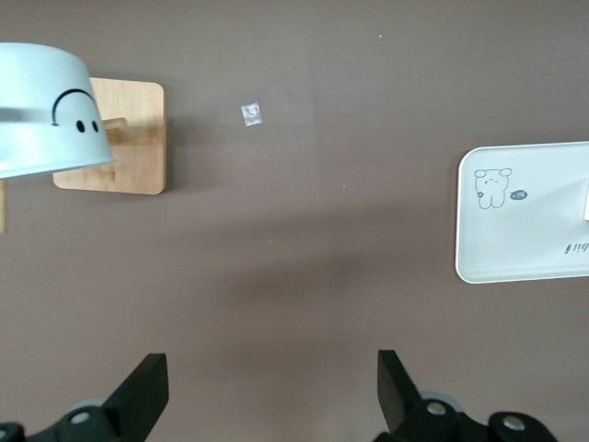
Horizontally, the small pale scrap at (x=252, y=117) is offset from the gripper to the left.
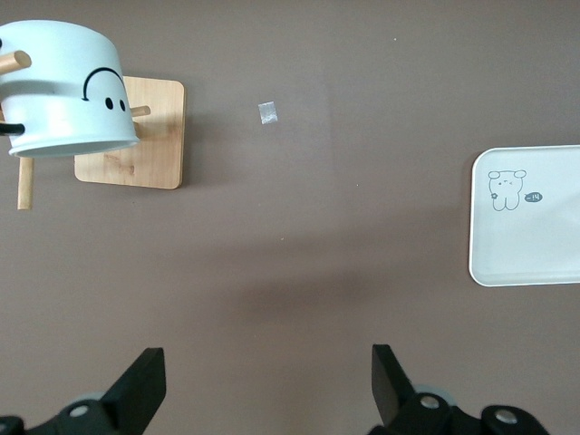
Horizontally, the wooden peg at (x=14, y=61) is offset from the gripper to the left.
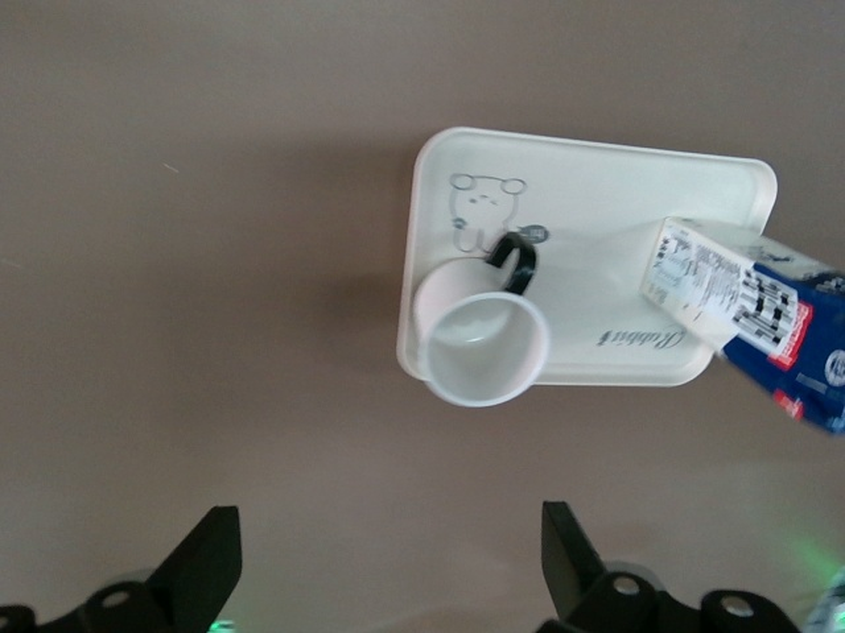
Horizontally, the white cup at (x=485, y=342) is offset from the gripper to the right.
